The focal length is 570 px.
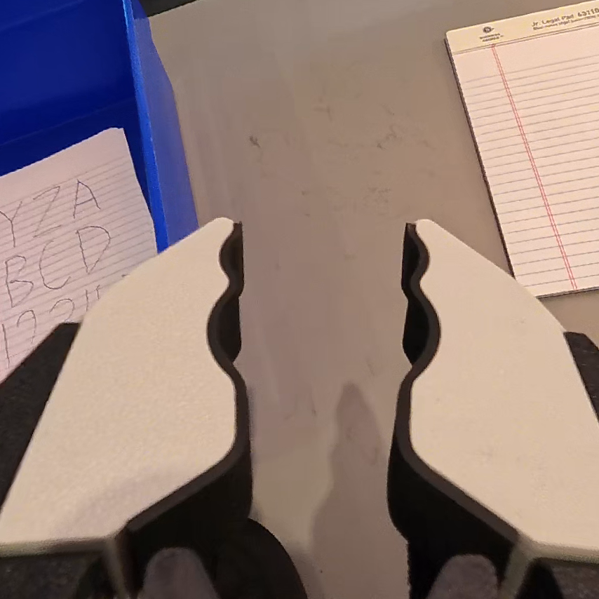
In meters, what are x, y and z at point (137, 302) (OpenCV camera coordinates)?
(-0.028, 0.000, 0.100)

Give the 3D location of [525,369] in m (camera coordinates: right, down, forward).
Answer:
(0.035, 0.010, 0.085)

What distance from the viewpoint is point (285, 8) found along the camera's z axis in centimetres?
41.9

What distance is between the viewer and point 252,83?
389 millimetres

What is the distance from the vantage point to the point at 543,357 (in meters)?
0.087

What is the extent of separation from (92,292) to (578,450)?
30.4cm

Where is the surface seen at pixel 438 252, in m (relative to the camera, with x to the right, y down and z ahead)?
(0.028, -0.010, 0.112)

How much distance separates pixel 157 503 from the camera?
68mm

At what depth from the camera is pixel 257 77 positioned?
1.281 feet

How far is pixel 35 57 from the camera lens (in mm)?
367

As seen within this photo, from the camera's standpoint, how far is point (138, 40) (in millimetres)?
284

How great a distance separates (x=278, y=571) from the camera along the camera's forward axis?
0.237 m

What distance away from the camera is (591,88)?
318 millimetres
